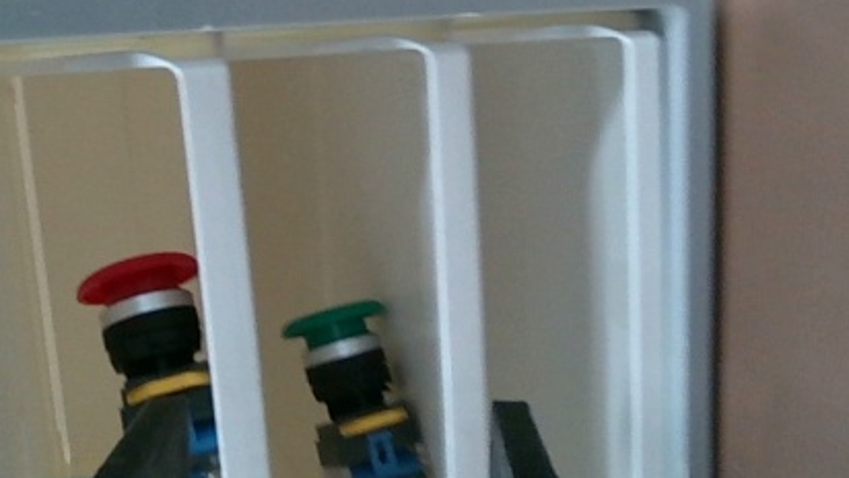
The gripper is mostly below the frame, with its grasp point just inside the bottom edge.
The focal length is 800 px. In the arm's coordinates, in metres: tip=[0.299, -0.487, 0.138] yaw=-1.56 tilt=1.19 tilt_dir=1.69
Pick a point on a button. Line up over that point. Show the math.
Button: at (151, 351)
Going straight down, the gripper lands at: (836, 344)
Error right in the image ≈ -0.120 m
Error up in the image ≈ -0.019 m
Image right, in the arm's axes = (cos(yaw), sin(yaw)) = (cos(-1.56), sin(-1.56)) = (0.011, -1.000)
Image up, in the arm's axes = (-sin(yaw), cos(yaw)) = (1.000, 0.011)
Move = error right · image right + error up · image up = -0.120 · (0.011, -1.000) + (-0.019) · (1.000, 0.011) = (-0.020, 0.120) m
Goal = tip + move = (0.299, -0.487) + (-0.020, 0.120) = (0.279, -0.367) m
Distance to move = √((-0.020)² + 0.120²) = 0.122 m
Already lined up (within 0.02 m)? 0.122 ≥ 0.02, so no
